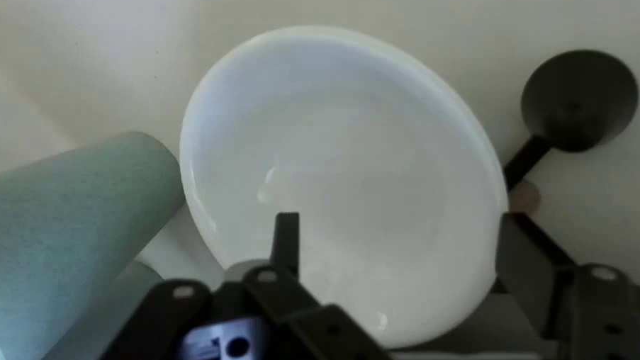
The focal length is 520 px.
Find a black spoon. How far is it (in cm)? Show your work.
Pixel: (578, 100)
Edges: (538, 68), (580, 152)
Size in the image = √((580 − 538)² + (152 − 68)²) = 94 px
True size ≈ 3.0 cm
Distance = focal length × true size / size in the image = 520 × 3.0 / 94 = 16.6 cm
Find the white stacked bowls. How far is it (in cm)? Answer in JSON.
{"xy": [337, 156], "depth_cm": 21.2}
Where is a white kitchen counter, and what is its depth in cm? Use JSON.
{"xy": [83, 14], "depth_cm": 26.8}
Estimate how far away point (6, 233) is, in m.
0.20
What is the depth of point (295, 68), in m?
0.19
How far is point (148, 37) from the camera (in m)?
0.25
